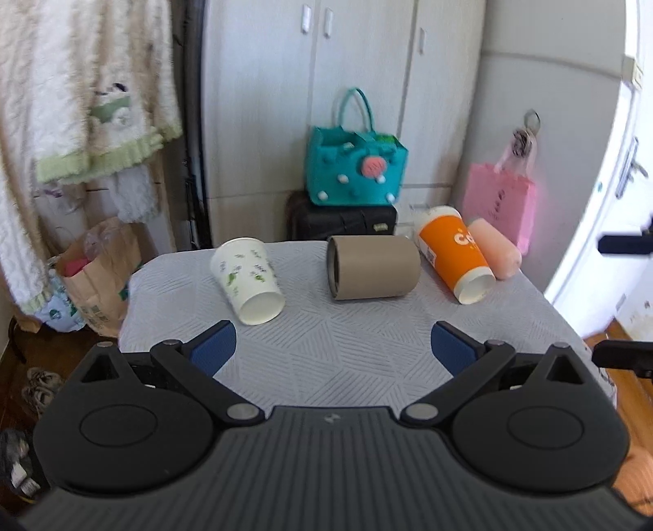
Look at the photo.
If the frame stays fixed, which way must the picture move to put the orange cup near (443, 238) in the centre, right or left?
Left
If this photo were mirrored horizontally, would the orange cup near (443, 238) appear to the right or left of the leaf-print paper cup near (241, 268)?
Left
